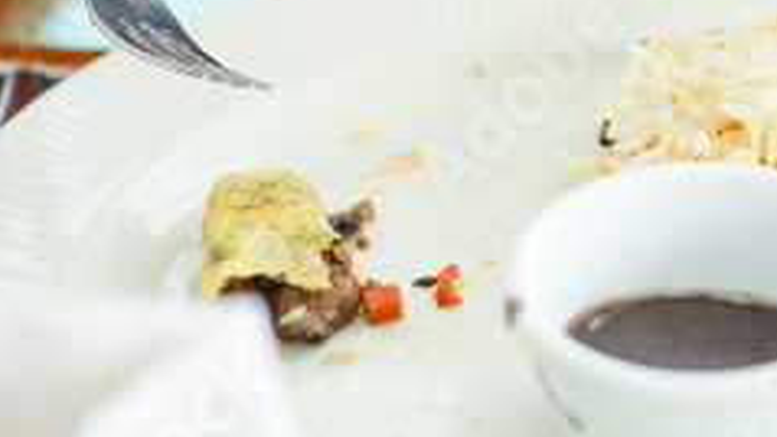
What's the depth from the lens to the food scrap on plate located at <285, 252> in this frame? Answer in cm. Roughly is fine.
50 centimetres
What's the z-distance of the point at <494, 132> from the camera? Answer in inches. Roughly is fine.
23 inches
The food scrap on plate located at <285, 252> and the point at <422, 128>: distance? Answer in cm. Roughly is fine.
8 centimetres
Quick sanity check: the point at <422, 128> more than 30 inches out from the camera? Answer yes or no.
No
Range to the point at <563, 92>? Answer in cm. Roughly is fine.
59 centimetres
